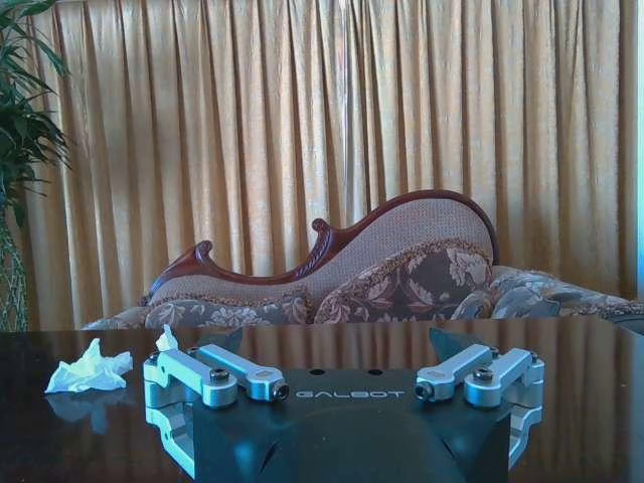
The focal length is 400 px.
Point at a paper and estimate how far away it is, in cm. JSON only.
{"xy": [89, 368], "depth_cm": 44.8}
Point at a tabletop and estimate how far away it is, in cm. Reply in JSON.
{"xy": [564, 403], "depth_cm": 37.6}
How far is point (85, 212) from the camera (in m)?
2.47
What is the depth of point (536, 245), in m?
2.32
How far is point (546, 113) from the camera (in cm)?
226.9
